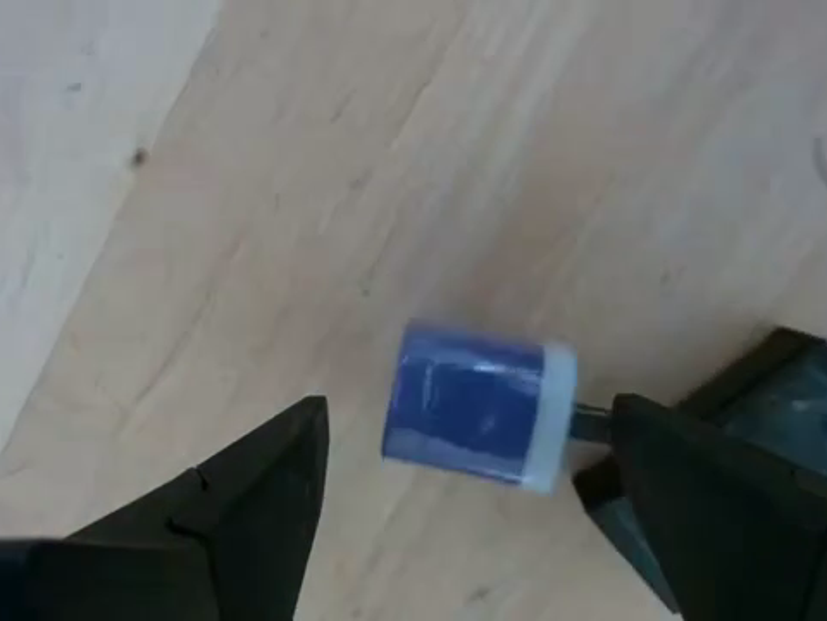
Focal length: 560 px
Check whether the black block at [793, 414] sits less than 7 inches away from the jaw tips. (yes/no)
yes
